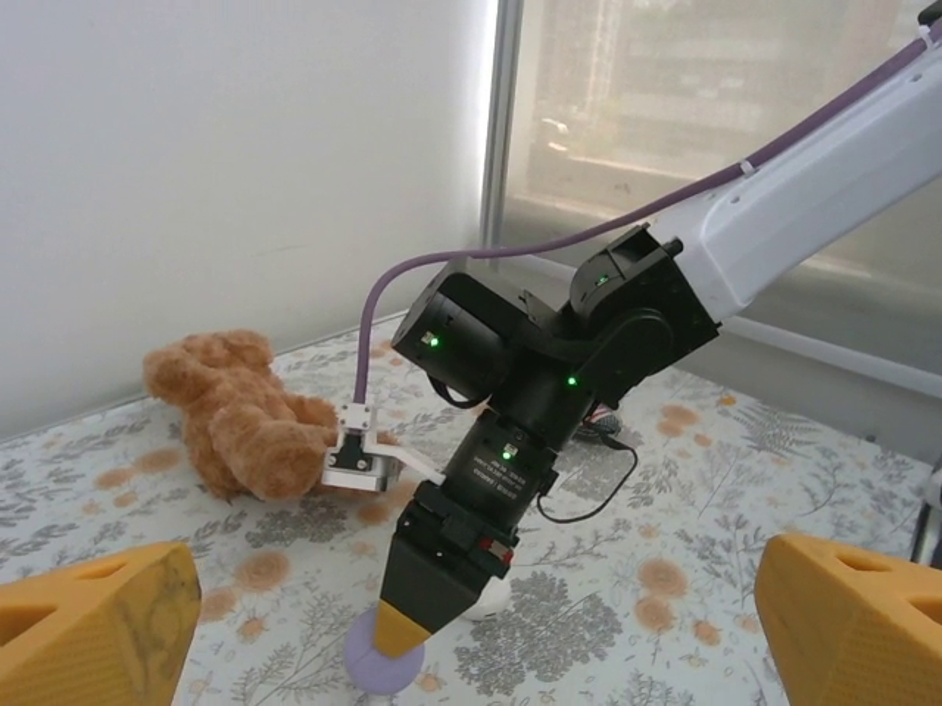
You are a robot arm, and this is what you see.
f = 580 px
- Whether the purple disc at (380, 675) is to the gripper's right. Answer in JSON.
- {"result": false}
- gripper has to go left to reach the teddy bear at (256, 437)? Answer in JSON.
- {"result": true}
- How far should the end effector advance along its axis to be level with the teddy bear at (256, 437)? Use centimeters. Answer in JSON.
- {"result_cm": 30.8}
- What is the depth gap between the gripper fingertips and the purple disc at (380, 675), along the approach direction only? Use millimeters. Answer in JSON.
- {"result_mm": 156}
